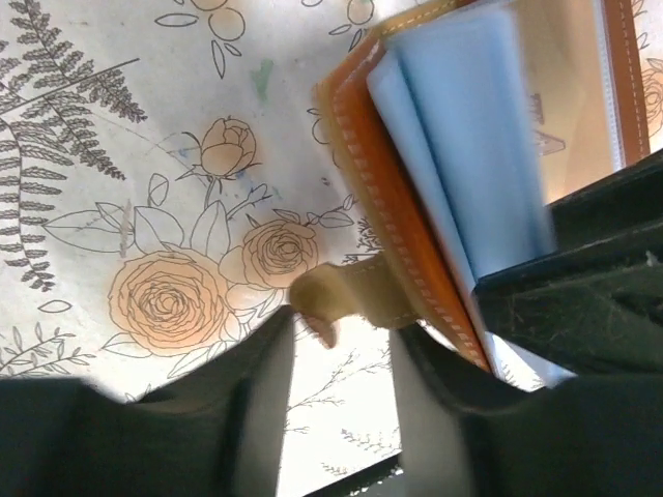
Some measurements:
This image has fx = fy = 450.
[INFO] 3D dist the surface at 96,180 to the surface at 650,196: 148 mm
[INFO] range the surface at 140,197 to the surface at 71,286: 38 mm
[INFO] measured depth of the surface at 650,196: 96 mm
